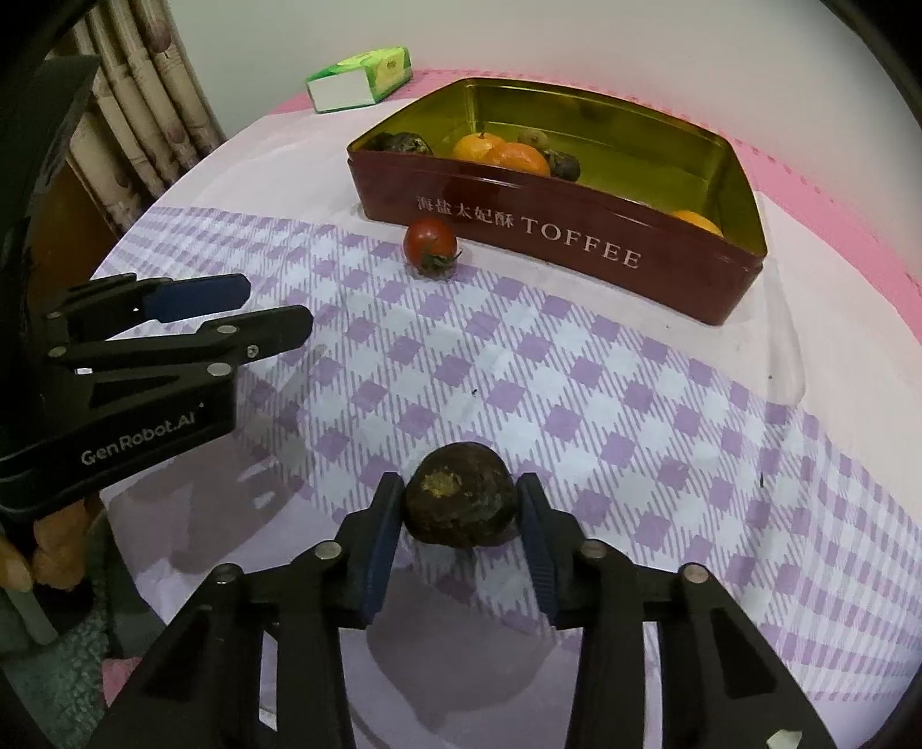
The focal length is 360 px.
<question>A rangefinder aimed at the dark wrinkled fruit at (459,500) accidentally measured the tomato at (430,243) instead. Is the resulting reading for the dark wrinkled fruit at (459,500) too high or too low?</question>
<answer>Too high.</answer>
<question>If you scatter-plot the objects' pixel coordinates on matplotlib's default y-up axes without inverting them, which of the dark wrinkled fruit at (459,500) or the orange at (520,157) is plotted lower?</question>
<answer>The orange.</answer>
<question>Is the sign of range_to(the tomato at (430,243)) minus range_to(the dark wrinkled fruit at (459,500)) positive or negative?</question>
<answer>Positive.</answer>
